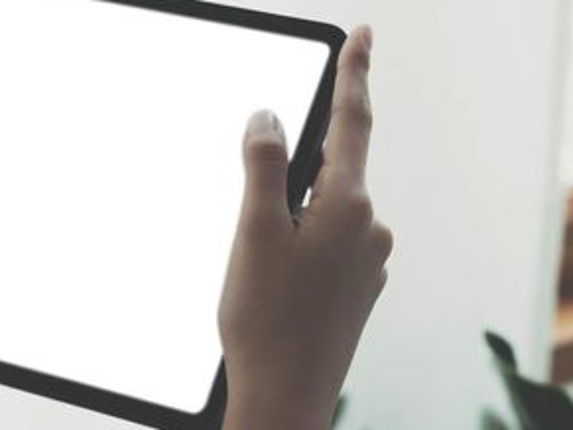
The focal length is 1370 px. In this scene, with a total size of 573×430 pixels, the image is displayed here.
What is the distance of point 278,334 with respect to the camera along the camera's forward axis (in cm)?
53

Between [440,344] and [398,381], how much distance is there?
0.15 feet

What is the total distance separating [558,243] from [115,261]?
0.56 metres

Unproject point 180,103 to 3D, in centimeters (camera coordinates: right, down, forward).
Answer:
(-5, -5, 63)

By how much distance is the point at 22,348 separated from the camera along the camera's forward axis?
622 mm

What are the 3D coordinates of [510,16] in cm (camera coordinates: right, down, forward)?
(16, -14, 99)

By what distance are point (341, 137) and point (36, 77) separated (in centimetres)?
18

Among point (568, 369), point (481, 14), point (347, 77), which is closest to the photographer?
point (347, 77)

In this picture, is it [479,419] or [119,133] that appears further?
[479,419]

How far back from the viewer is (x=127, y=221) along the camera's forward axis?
2.07 feet

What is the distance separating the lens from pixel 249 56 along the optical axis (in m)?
0.61

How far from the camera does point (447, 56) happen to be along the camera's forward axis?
997 millimetres

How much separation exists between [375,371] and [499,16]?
30cm

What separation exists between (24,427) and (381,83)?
0.36 m

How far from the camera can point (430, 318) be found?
3.56 ft

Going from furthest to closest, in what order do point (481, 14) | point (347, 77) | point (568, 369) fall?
point (568, 369)
point (481, 14)
point (347, 77)

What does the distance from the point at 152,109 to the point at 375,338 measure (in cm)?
49

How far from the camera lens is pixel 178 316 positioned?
611 mm

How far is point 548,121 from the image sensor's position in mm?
1041

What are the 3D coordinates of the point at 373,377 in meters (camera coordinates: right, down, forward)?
(0.07, 0.13, 1.10)

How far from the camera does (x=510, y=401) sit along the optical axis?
3.34ft

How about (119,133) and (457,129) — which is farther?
(457,129)

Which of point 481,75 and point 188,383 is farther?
point 481,75
